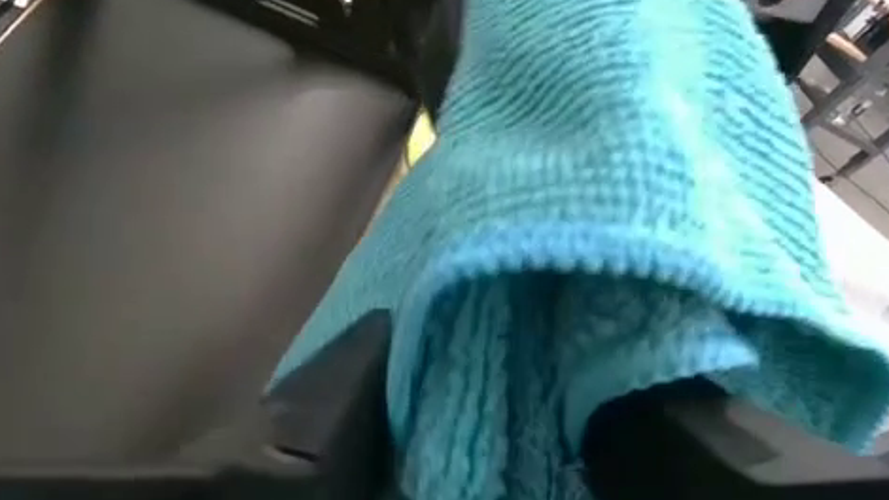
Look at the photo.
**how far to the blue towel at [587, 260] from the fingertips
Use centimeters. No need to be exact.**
4

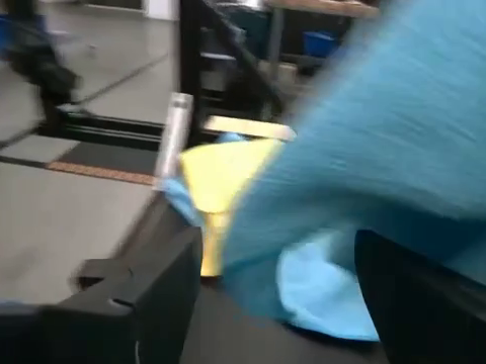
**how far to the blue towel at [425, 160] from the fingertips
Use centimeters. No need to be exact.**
5

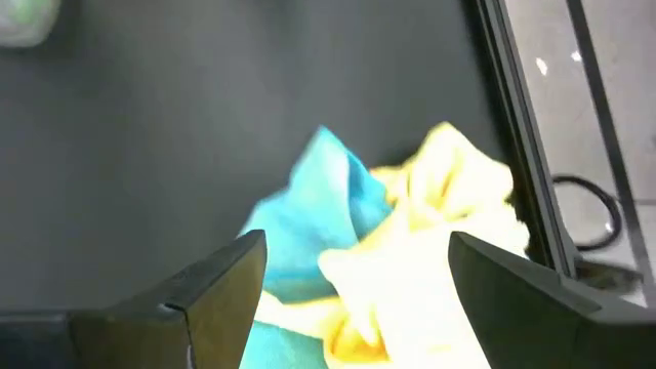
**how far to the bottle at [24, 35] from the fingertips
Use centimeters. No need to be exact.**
28

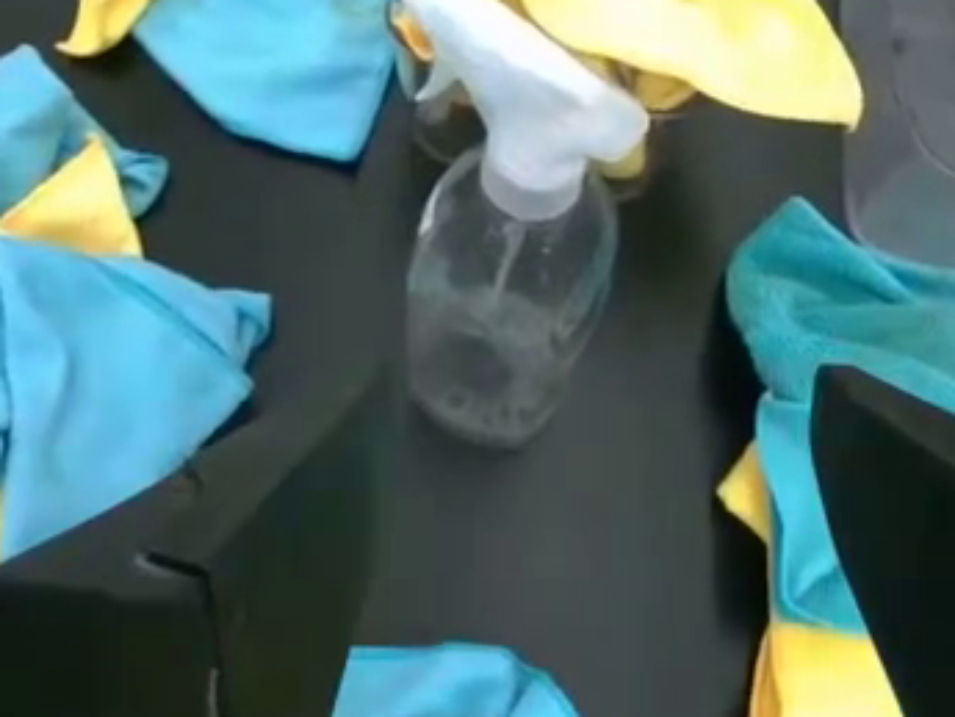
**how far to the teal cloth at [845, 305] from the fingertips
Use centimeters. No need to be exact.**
39

